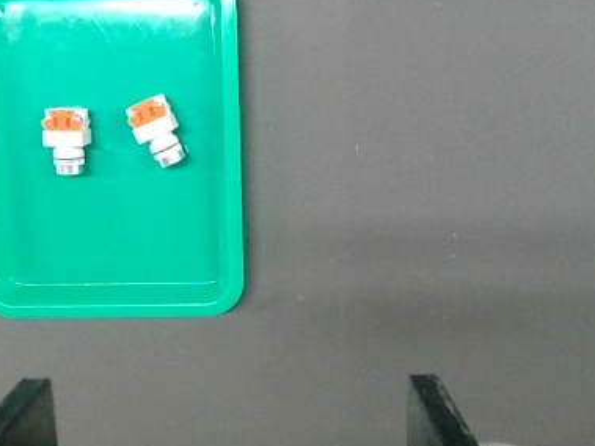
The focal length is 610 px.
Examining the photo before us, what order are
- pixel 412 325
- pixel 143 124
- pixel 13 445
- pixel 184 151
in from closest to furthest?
pixel 13 445 < pixel 143 124 < pixel 184 151 < pixel 412 325

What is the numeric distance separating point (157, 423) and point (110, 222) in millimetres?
225

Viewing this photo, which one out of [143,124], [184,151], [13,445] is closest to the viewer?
[13,445]

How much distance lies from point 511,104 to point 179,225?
13.47 inches

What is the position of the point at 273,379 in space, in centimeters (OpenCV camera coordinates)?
(-2.5, 16.3, 64.7)

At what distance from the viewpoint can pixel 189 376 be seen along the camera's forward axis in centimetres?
64.3

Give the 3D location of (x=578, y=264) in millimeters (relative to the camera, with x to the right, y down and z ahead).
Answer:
(283, 41, 627)

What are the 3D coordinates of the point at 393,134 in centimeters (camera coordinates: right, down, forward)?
(9.2, -8.6, 58.8)

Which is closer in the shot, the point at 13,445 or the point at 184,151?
the point at 13,445

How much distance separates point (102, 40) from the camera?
1.824ft

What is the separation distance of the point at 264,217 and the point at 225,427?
0.772ft

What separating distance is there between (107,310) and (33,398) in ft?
1.565

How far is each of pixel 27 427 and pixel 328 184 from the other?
47.8 cm

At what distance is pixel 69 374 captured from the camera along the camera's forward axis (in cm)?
63.8

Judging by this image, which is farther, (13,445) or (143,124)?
(143,124)

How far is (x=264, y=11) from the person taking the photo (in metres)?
0.555

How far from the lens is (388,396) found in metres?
0.656

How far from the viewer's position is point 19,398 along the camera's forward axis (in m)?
0.137

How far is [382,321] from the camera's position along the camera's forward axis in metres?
0.635

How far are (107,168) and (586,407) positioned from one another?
1.826 ft

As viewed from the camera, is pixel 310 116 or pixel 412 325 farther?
pixel 412 325

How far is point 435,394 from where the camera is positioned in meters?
0.140

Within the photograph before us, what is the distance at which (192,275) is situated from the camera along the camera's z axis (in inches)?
24.18
